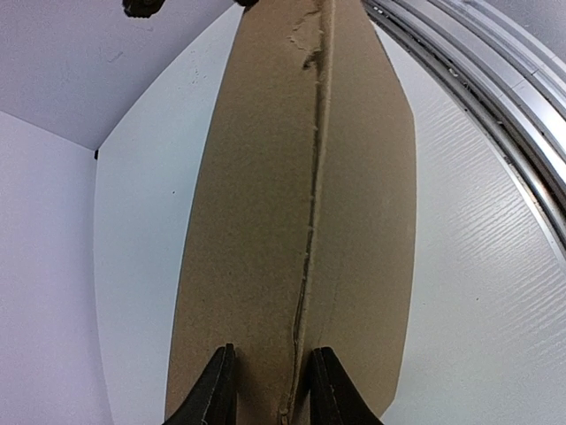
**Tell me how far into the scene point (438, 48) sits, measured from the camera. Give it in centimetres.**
25.6

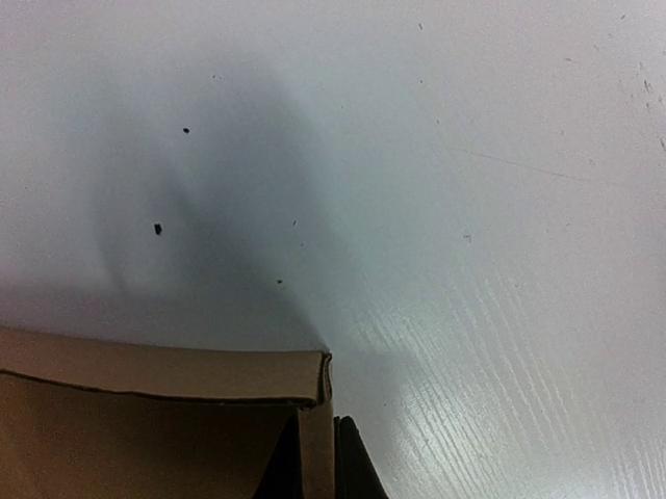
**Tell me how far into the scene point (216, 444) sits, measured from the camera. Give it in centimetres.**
11.4

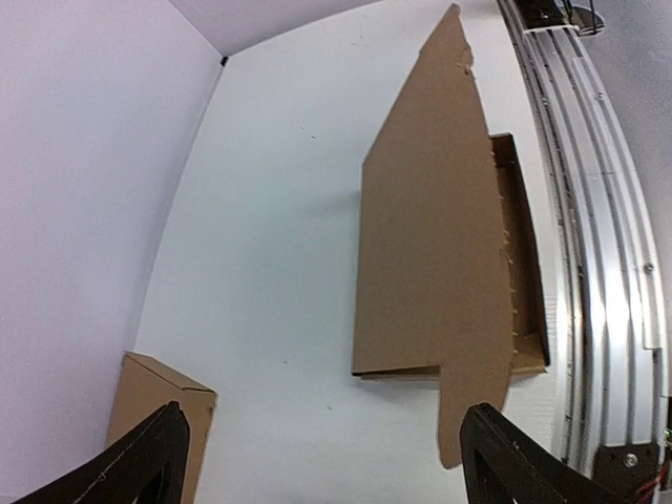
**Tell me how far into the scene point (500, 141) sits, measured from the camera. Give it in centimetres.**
36.4

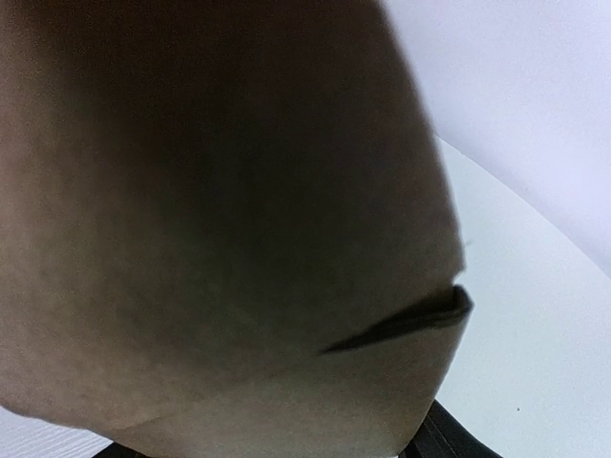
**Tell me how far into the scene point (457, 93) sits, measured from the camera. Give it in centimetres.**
48.6

